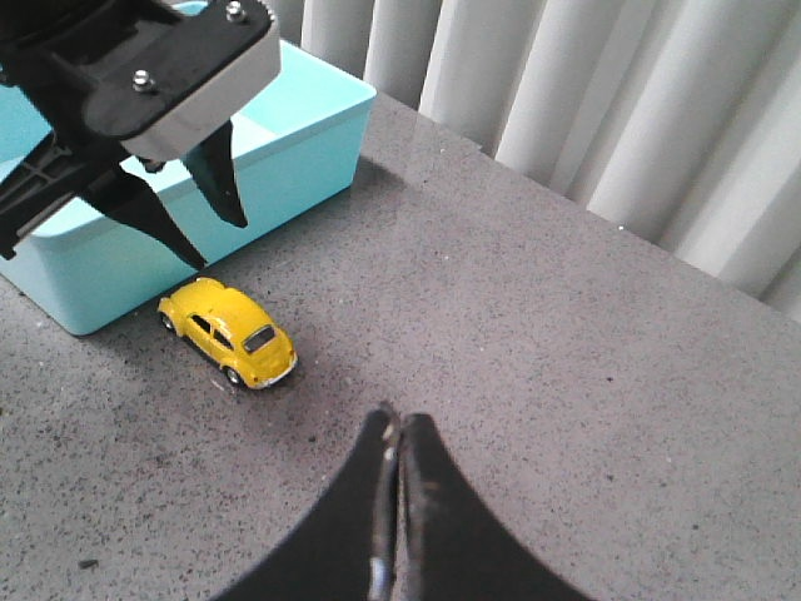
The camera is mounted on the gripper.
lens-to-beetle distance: 40.8 cm
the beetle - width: 4.9 cm
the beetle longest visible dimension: 10.1 cm
